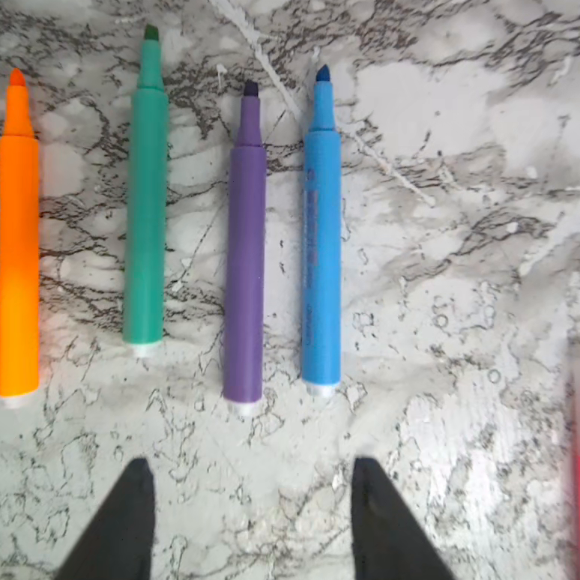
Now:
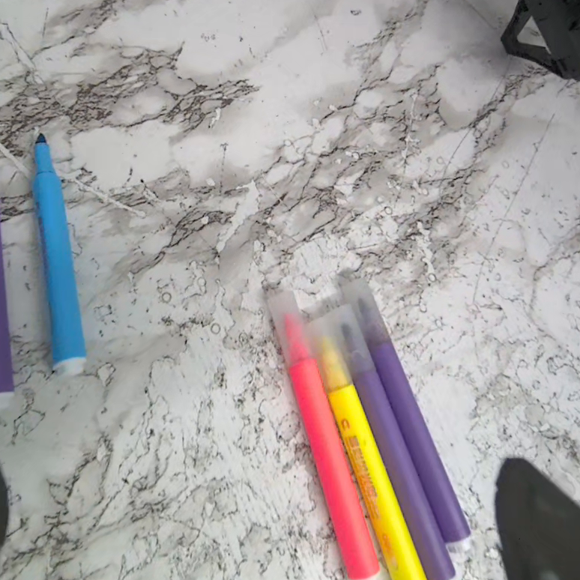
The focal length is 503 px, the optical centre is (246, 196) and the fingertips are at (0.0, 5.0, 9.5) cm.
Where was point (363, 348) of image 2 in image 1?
out of view
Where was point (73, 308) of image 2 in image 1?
[334, 316]
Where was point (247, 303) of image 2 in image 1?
[542, 354]
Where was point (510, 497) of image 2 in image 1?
out of view
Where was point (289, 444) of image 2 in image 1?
[552, 538]
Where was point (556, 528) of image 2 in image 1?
out of view
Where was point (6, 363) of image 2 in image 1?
[255, 366]
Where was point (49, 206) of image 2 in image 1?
[324, 180]
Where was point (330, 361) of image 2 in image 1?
out of view
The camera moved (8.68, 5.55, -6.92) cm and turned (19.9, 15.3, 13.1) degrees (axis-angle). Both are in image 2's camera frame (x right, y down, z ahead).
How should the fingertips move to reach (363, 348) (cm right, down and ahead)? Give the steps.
In image 1: out of view, so can't triangulate
Estimated depth ≈ 26.8 cm
Right of the camera ≈ 6.3 cm
Down from the camera ≈ 7.6 cm
Offset = (right, down, depth) - fingertips = (6.3, 7.6, 26.8) - (0.0, 5.0, 9.5) = (6.3, 2.6, 17.3) cm
Is that point where the fingertips would close? no
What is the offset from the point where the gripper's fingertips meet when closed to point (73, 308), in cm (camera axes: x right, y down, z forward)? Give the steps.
In image 1: (334, 316)
Lens distortion: small
Without the rotation = (334, 316) rotated by (-19.9, -15.3, -13.1) degrees = (252, 509)
Disparity in y = 509 - 308 = 201 px
Pixels from centre = 509 - 196 = 313 px
Depth = (focal length · move down - pixels from centre · move ahead) / disparity = (503 · 5.55 - 313 · (-6.92)) / 201 = (2791.65 - (-2165.96)) / 201 = 4957.61 / 201 = 24.7 cm
Right of the camera ≈ -8.5 cm
Down from the camera ≈ 5.2 cm
Offset = (right, down, depth) - fingertips = (-8.5, 5.2, 24.7) - (0.0, 5.0, 9.5) = (-8.5, 0.2, 15.2) cm
Is that point where the fingertips would close? no
